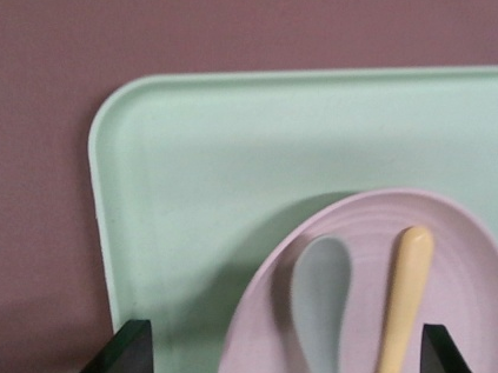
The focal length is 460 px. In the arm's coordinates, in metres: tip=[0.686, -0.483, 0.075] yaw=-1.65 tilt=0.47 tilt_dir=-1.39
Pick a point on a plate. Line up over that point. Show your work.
Plate: pixel (371, 337)
Going straight down, the gripper lands at: (239, 311)
Gap right in the picture ~ 0.077 m
Gap up in the picture ~ -0.026 m
Picture right, in the arm's axes = (cos(yaw), sin(yaw)) = (cos(-1.65), sin(-1.65)) = (-0.079, -0.997)
Picture up, in the arm's axes = (-sin(yaw), cos(yaw)) = (0.997, -0.079)
Move = gap right * picture right + gap up * picture up = 0.077 * (-0.079, -0.997) + (-0.026) * (0.997, -0.079) = (-0.032, -0.075) m
New position = tip + move = (0.686, -0.483) + (-0.032, -0.075) = (0.654, -0.558) m
Distance to move = sqrt((-0.032)**2 + (-0.075)**2) = 0.082 m
Lined up to begin with (within 0.02 m)? 0.082 >= 0.02, so no
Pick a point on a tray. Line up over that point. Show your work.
Tray: pixel (194, 160)
Going straight down, the gripper lands at: (239, 311)
Gap right in the picture ~ -0.018 m
Gap up in the picture ~ 0.073 m
Picture right, in the arm's axes = (cos(yaw), sin(yaw)) = (cos(-1.65), sin(-1.65)) = (-0.079, -0.997)
Picture up, in the arm's axes = (-sin(yaw), cos(yaw)) = (0.997, -0.079)
Move = gap right * picture right + gap up * picture up = -0.018 * (-0.079, -0.997) + 0.073 * (0.997, -0.079) = (0.074, 0.012) m
New position = tip + move = (0.686, -0.483) + (0.074, 0.012) = (0.760, -0.471) m
Distance to move = sqrt(0.074**2 + 0.012**2) = 0.075 m
Lined up to begin with (within 0.02 m)? 0.075 >= 0.02, so no
